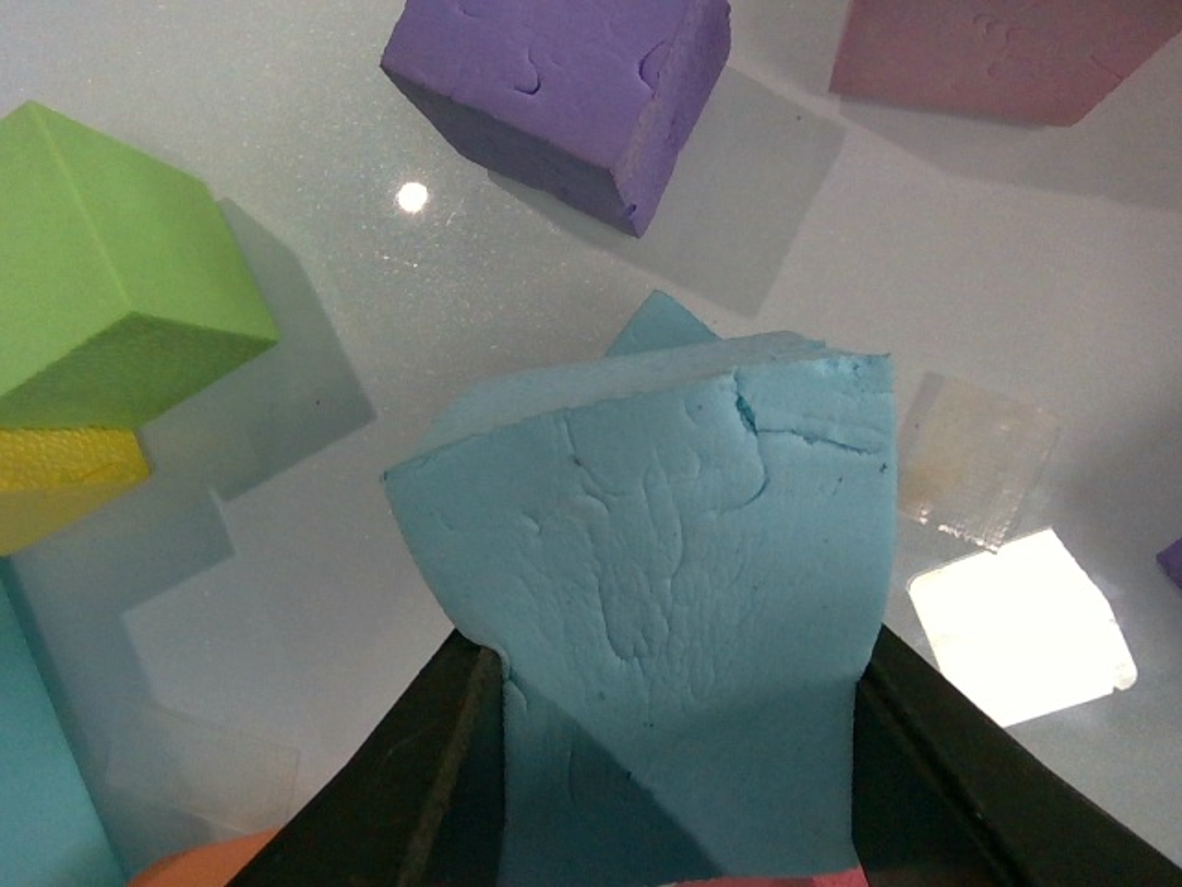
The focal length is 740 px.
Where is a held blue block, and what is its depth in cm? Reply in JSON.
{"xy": [675, 575], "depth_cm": 8.2}
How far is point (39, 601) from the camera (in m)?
0.259
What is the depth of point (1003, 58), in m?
0.172
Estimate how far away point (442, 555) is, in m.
0.083
